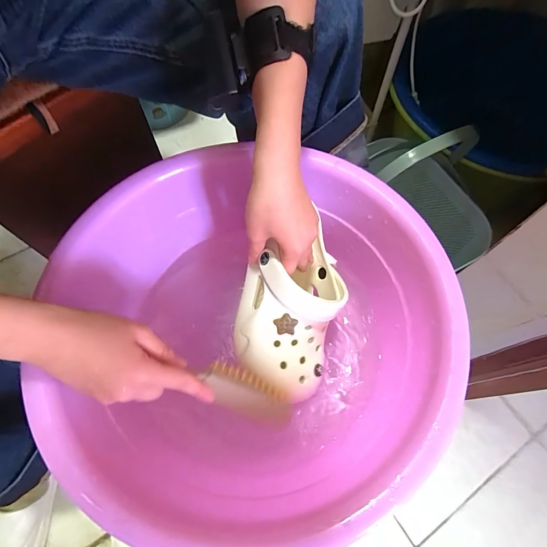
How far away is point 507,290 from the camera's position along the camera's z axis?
391mm

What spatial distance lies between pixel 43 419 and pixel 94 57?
0.394m

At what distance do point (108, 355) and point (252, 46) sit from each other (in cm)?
28.2

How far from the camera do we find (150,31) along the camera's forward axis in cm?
36.4

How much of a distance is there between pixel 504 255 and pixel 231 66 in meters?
0.367

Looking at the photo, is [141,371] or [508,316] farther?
[508,316]

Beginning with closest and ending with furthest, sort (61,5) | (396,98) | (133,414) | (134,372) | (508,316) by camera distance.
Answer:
(134,372) < (133,414) < (61,5) < (508,316) < (396,98)

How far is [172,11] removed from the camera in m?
0.347

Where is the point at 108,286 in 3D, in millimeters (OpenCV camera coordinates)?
(-195, 18, 376)

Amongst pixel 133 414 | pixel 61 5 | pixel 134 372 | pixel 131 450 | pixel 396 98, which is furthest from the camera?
pixel 396 98

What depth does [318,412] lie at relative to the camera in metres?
0.392

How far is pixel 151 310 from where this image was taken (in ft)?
1.404

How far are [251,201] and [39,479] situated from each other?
0.427 m

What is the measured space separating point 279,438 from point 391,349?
17.9cm

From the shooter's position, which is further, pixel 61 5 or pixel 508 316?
pixel 508 316

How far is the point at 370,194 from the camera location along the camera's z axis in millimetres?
364

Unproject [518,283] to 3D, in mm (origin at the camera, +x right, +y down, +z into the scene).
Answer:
(301, 14, 372)

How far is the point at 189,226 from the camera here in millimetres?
430

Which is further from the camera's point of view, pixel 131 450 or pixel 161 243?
pixel 161 243

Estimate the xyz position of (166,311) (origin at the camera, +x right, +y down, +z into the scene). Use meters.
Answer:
(-0.149, 0.056, 0.438)

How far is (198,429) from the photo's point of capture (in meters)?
0.364

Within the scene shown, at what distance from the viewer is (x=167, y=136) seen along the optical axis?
0.843m

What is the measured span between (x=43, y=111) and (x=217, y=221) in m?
0.275
